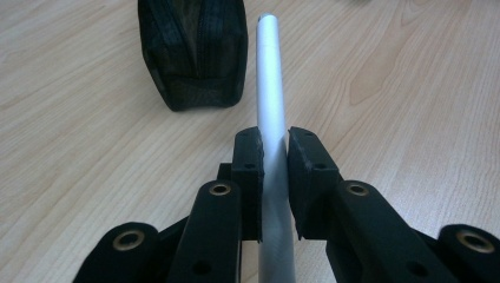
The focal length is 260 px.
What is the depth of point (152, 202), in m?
0.157
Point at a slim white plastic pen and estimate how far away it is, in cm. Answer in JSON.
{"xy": [276, 267], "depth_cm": 8.8}
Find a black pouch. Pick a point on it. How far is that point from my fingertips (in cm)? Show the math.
Where the fingertips would meet: pixel (271, 158), depth ≈ 11.4 cm
Black pouch: pixel (193, 30), depth ≈ 15.0 cm
Forward = object depth − fingertip depth = 15.0 − 11.4 = 3.6 cm
Right of the fingertips ≈ -4.3 cm
Down from the fingertips ≈ -7.3 cm
Straight-line distance = √(forward² + right² + down²) = √(3.6² + (-4.3)² + (-7.3)²) = 9.2 cm
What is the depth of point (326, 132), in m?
0.184
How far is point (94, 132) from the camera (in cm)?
18.7
